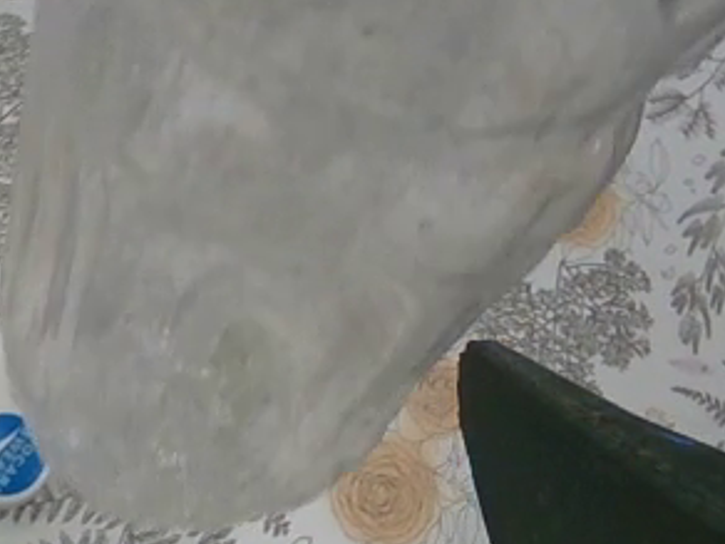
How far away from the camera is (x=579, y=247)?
1.329 ft

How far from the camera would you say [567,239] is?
0.40 metres

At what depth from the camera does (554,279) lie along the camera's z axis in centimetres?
39.6

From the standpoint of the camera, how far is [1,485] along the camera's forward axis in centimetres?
27.7

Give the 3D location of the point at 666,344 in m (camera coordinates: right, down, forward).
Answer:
(0.116, 0.028, 0.408)

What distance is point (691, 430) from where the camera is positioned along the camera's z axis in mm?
400

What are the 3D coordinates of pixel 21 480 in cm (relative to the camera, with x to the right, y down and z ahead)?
(-10.1, 6.3, 28.0)

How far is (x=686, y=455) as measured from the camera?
0.363ft

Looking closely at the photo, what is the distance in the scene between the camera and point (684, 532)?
97 millimetres

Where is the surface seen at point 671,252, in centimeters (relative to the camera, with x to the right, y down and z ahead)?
(12.3, -0.8, 42.3)

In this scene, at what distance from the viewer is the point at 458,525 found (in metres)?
0.35

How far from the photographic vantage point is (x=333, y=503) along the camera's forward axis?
0.33m
